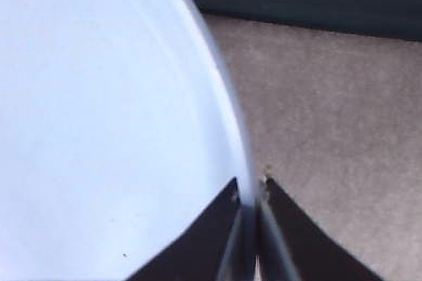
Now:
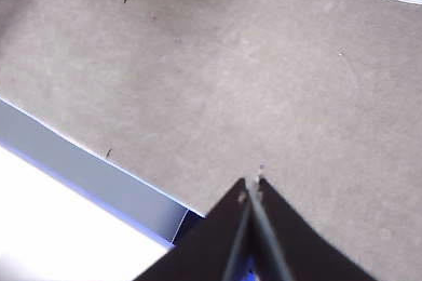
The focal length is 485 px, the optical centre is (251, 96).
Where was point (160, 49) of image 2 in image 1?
hidden
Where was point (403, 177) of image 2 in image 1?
hidden
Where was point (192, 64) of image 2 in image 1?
hidden
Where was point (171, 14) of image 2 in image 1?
hidden
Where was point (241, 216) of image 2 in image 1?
on the gripper
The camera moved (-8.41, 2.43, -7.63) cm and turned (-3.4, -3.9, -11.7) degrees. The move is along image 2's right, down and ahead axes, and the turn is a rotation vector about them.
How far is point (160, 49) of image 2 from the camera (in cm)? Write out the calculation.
In image 1: hidden, so can't triangulate
Depth by eye ≈ 47.9 cm
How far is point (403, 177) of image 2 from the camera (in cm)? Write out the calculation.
In image 1: hidden, so can't triangulate
Depth by eye ≈ 37.7 cm
